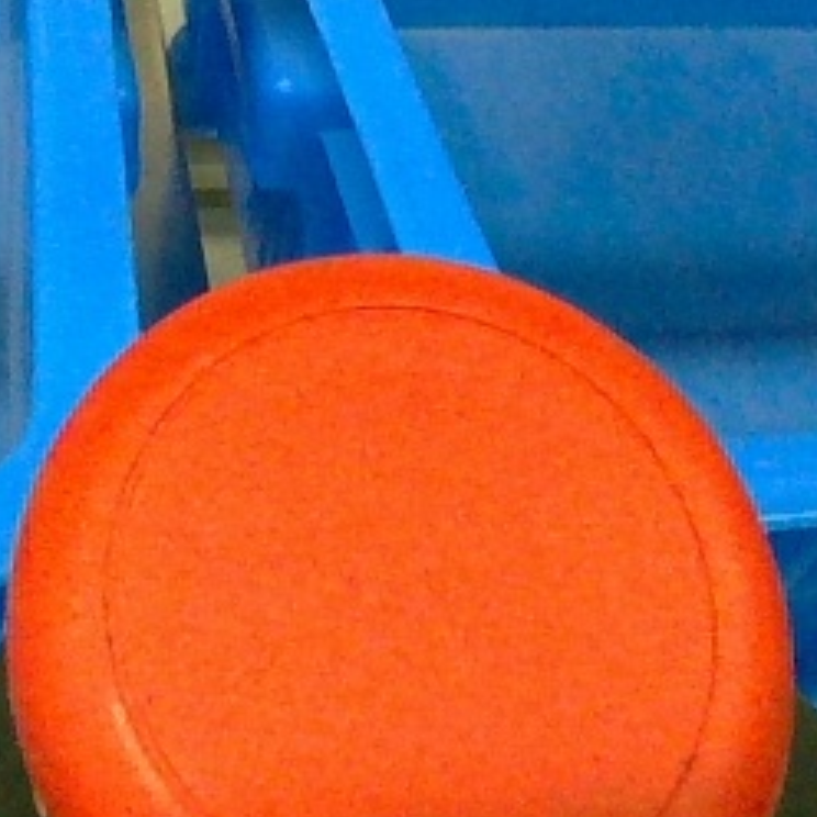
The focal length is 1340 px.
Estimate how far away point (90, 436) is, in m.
0.066
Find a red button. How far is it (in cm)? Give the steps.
Position in the image: (400, 617)
Edge pixels: (8, 612), (785, 612)
Size in pixels = 785 - 8 = 777 px
Physical size ≈ 3.7 cm
Depth = focal length · physical size / size in pixels = 1340 · 3.7 / 777 = 6.4 cm
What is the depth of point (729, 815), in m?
0.059
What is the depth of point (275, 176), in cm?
27.6
